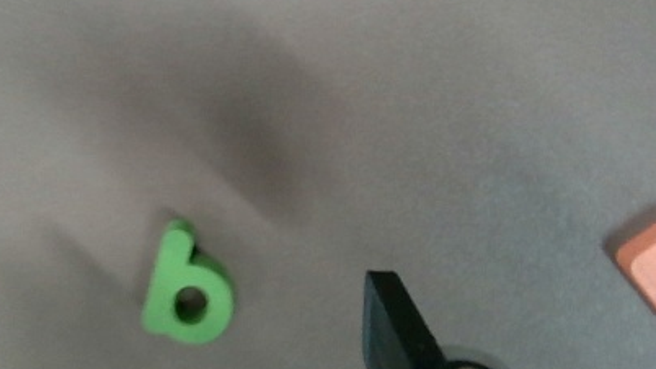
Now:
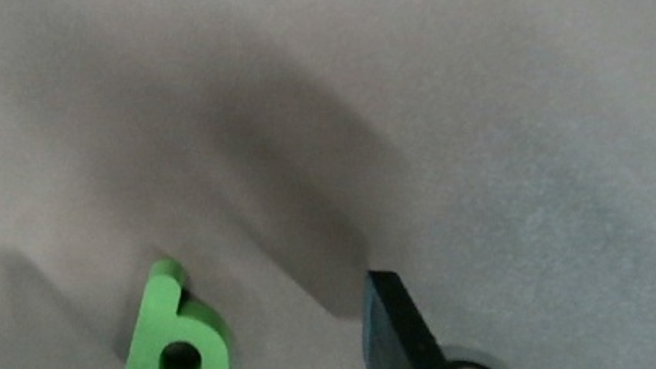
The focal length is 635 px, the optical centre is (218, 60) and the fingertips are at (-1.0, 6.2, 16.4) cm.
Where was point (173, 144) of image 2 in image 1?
[185, 123]
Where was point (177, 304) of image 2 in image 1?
[188, 255]
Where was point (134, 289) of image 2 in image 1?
[150, 243]
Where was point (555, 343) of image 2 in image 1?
[504, 289]
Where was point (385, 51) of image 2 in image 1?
[362, 43]
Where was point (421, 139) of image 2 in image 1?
[392, 116]
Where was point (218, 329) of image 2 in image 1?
[223, 276]
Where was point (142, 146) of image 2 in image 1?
[158, 123]
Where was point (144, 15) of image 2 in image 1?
[162, 14]
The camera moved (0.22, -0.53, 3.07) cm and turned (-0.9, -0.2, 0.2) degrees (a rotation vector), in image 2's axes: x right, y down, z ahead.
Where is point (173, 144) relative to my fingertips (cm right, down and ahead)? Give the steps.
In image 1: (185, 123)
Lens distortion: small
Corrected for the turn = (185, 123) rotated by (0.9, 0.2, -0.2) degrees = (187, 113)
Shift in y = 113 - 144 = -31 px
Pixels from centre = 113 - 60 = 53 px
Depth = (focal length * move down - pixels from centre * move ahead) / shift = (635 * (-0.53) - 53 * 3.07) / (-31) = (-336.55 - 162.71) / (-31) = -499.26 / (-31) = 16.1 cm
Right of the camera = (x - centre x) * depth / focal length = (173 - 218) * 16.1 / 635 = -1.1 cm
Down from the camera = (y - centre y) * depth / focal length = (144 - 60) * 16.1 / 635 = 2.1 cm
From the fingertips = (right, down, depth) - fingertips = (-1.1, 2.1, 16.1) - (-1.0, 6.2, 16.4) = (-0.1, -4.1, -0.3) cm
Between the fingers? no
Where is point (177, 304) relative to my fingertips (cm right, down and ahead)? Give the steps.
In image 1: (188, 255)
Lens distortion: small
Corrected for the turn = (188, 255) rotated by (0.9, 0.2, -0.2) degrees = (191, 244)
Shift in y = 244 - 304 = -60 px
Pixels from centre = 244 - 60 = 184 px
Depth = (focal length * move down - pixels from centre * move ahead) / shift = (635 * (-0.53) - 184 * 3.07) / (-60) = (-336.55 - 564.88) / (-60) = -901.43 / (-60) = 15.0 cm
Right of the camera = (x - centre x) * depth / focal length = (177 - 218) * 15.0 / 635 = -1.0 cm
Down from the camera = (y - centre y) * depth / focal length = (304 - 60) * 15.0 / 635 = 5.8 cm
From the fingertips = (right, down, depth) - fingertips = (-1.0, 5.8, 15.0) - (-1.0, 6.2, 16.4) = (0.0, -0.4, -1.4) cm
Between the fingers? yes
